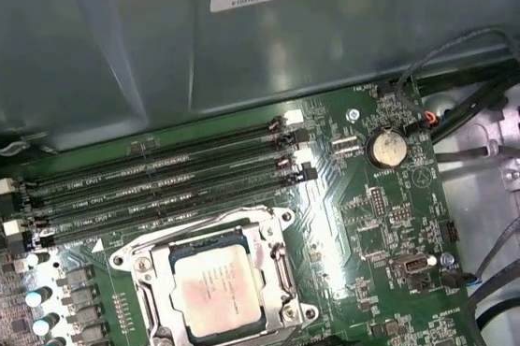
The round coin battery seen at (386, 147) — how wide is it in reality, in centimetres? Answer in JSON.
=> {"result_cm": 2.3}
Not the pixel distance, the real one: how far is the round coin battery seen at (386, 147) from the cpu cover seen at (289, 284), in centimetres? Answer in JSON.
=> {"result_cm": 9.4}
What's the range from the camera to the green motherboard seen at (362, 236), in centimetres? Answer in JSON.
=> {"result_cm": 21.1}
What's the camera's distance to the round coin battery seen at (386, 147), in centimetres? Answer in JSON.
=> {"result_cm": 20.7}
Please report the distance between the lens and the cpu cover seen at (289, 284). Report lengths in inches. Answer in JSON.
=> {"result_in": 7.9}
